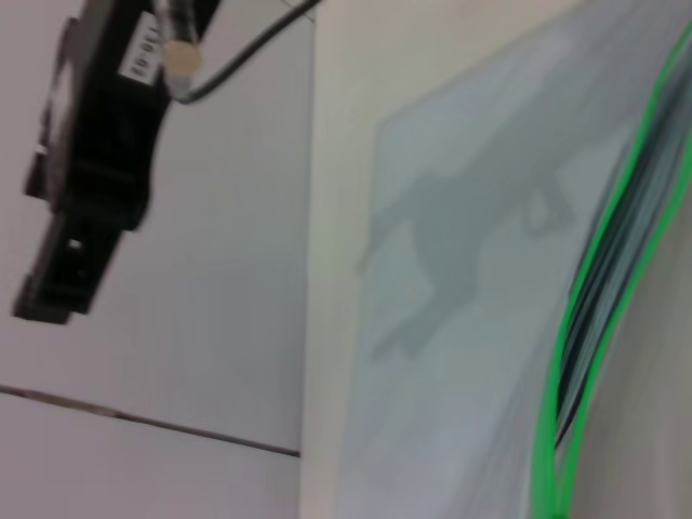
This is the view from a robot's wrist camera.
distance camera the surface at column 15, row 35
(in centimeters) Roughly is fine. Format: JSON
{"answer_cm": 39}
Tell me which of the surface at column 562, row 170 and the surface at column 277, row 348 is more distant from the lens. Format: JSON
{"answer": "surface at column 277, row 348"}
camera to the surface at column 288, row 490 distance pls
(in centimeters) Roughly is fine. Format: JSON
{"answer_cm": 40}
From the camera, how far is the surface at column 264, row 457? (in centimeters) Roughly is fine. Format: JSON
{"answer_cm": 40}
